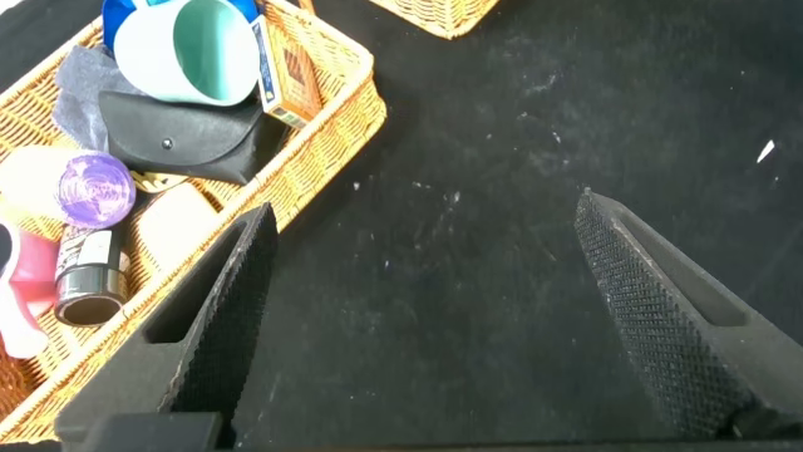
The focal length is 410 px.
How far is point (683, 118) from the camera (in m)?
0.328
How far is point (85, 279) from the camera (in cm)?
31.6
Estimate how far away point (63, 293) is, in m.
0.309
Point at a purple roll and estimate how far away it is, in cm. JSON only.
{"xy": [95, 195], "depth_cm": 33.0}
